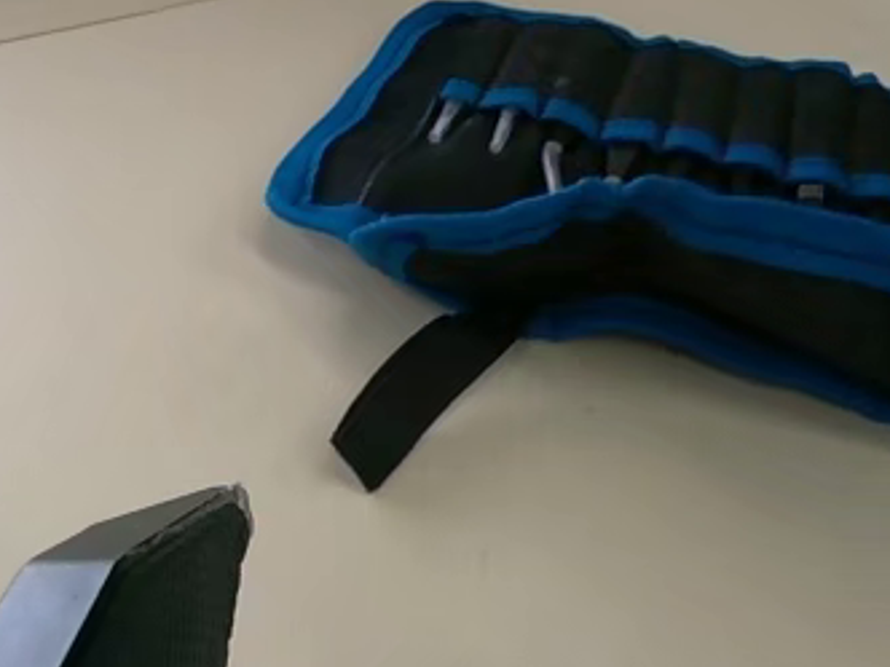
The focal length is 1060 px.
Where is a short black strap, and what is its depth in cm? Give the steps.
Location: (449, 352)
Opposite edges: (394, 356), (447, 405)
Span in pixels = √((447 − 394)² + (405 − 356)²) = 72 px
True span ≈ 1.5 cm
Depth = focal length × true span / span in pixels = 1060 × 1.5 / 72 = 22.1 cm
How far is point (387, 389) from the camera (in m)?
0.217
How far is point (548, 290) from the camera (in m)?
0.230
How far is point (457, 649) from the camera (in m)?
0.185
